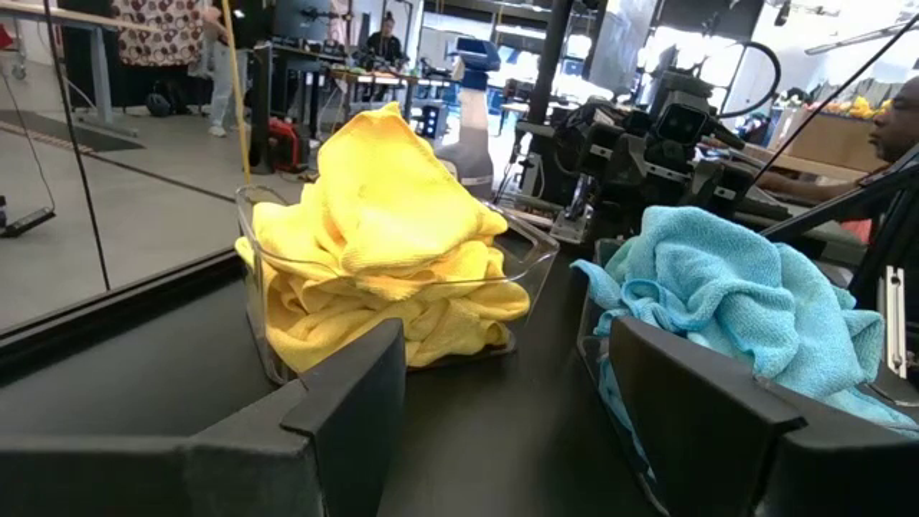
The gripper's remaining advance to be level with the turquoise towel at pixel [725, 287] is 0.164 metres.
Relative to the gripper, the turquoise towel at pixel [725, 287] is on the right.
The distance separating the yellow cloth at pixel [381, 253] from the fingertips is 0.197 metres.
